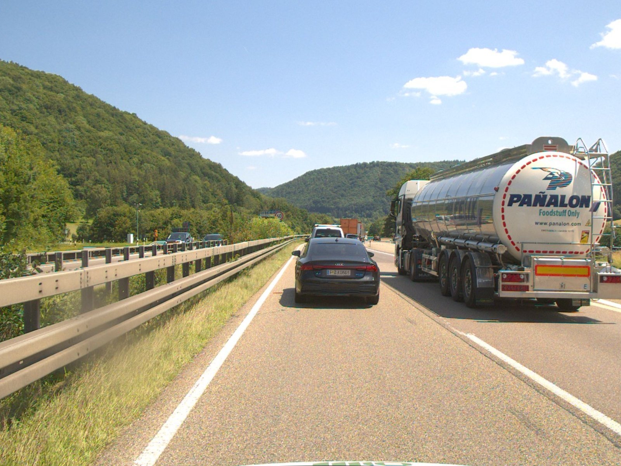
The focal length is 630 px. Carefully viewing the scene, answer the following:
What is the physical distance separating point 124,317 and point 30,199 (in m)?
49.7

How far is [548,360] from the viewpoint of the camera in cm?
762

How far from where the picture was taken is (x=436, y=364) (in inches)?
293

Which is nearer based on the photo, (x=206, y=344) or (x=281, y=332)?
(x=206, y=344)

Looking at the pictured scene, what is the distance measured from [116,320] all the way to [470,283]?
889cm

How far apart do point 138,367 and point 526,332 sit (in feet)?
20.4

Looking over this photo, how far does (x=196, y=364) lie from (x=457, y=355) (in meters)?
3.26

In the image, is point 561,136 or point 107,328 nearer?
point 107,328

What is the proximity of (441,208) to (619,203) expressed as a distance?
6.29 meters

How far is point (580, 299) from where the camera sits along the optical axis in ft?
42.4

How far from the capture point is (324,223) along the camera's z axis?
28.6 metres

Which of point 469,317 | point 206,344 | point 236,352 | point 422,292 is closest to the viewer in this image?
point 236,352

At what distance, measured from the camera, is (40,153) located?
2479 inches

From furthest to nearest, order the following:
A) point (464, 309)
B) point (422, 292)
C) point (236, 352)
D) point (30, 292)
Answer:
point (422, 292), point (464, 309), point (236, 352), point (30, 292)

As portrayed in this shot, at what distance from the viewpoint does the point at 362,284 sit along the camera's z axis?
1273cm

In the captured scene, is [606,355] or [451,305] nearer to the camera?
[606,355]

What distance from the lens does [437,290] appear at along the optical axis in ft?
55.9

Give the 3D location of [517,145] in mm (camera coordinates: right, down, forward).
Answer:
(4751, -1925, 14266)

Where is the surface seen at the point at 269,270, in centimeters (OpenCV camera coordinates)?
(-150, 132, 2307)

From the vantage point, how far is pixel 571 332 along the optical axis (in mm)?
10007

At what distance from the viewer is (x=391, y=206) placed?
25.4 m

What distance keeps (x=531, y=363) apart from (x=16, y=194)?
5066 centimetres

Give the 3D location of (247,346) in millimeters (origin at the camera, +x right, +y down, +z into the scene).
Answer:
(-849, 1452, 8429)
